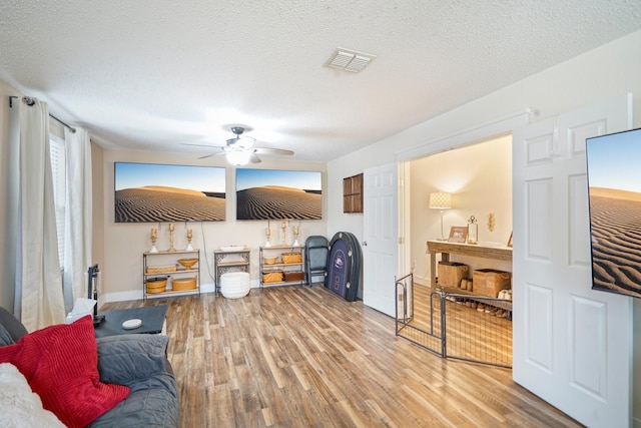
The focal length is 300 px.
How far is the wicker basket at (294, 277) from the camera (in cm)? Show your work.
Edge pixels: (283, 277), (304, 276)
Physical span ≈ 41.2 cm
Apparent span = sqrt((304 - 283)^2 + (277 - 276)^2) = 21 px
Distance = focal length * physical span / apparent span = 300 * 41.2 / 21 = 588.6 cm
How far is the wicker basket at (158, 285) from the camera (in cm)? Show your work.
Edge pixels: (145, 285), (166, 285)
Physical span ≈ 35.0 cm
Apparent span = 166 - 145 = 21 px
Distance = focal length * physical span / apparent span = 300 * 35.0 / 21 = 500.0 cm
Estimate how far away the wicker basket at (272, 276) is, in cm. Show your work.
Edge pixels: (262, 278), (283, 276)
Physical span ≈ 40.4 cm
Apparent span = sqrt((283 - 262)^2 + (278 - 276)^2) = 21 px
Distance = focal length * physical span / apparent span = 300 * 40.4 / 21 = 577.1 cm
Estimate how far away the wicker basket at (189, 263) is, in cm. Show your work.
Edge pixels: (177, 262), (198, 261)
Physical span ≈ 35.0 cm
Apparent span = sqrt((198 - 177)^2 + (262 - 261)^2) = 21 px
Distance = focal length * physical span / apparent span = 300 * 35.0 / 21 = 500.0 cm
